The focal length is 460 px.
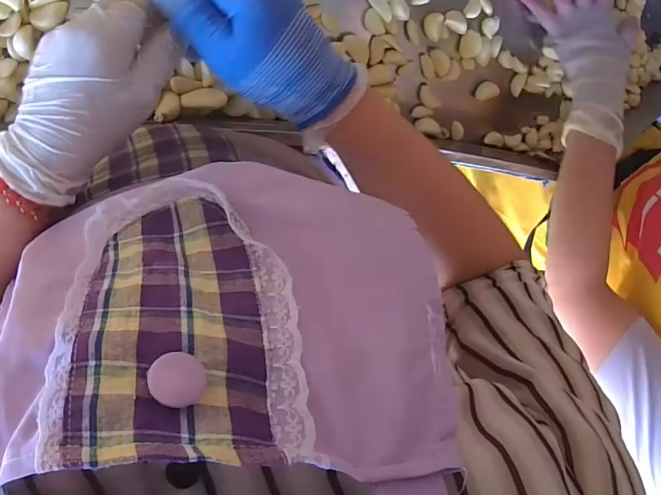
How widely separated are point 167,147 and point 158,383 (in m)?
0.190

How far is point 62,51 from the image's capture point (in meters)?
0.189

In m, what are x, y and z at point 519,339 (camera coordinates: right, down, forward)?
(0.118, 0.052, 0.256)

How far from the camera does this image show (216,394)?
0.139m

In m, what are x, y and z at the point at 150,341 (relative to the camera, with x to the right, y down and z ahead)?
(-0.059, 0.032, 0.140)

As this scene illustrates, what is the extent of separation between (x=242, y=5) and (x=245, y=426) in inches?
7.91

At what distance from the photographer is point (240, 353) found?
0.155 metres

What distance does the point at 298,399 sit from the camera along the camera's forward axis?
147mm

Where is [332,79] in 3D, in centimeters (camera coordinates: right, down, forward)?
(0.5, -9.4, 24.5)

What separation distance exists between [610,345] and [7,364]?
48.3 cm

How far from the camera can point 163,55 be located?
22.2 centimetres

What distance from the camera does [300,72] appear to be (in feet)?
0.778

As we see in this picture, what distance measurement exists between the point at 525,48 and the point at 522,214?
0.837 ft

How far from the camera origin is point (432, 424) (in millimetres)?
156

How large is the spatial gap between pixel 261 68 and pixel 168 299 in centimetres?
13.9

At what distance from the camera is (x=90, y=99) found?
0.638 ft

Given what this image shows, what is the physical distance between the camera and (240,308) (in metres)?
0.167
